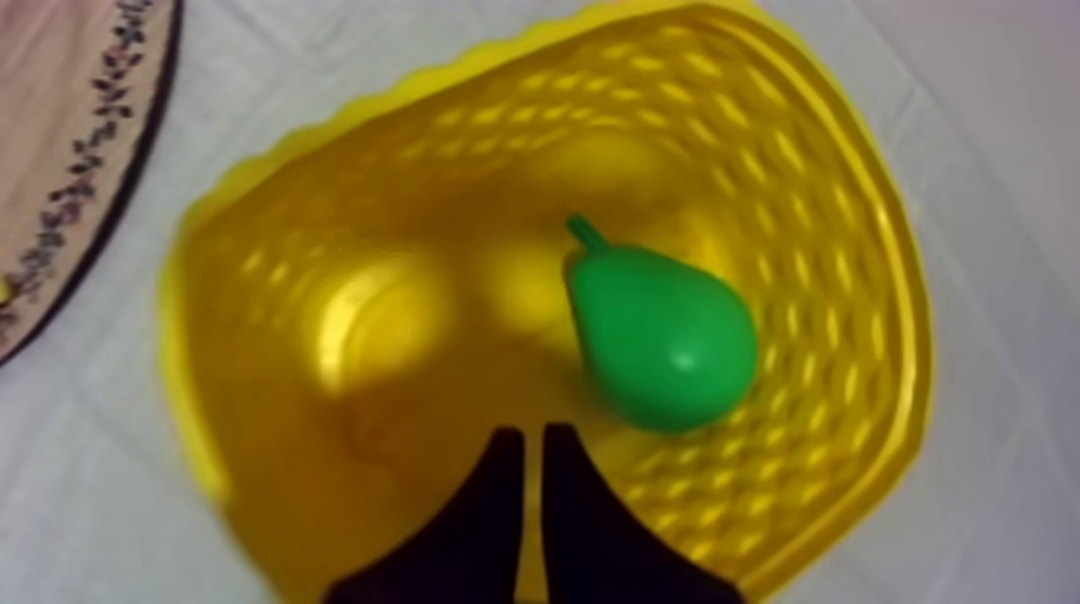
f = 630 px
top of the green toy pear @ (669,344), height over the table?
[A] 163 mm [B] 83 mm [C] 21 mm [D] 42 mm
D
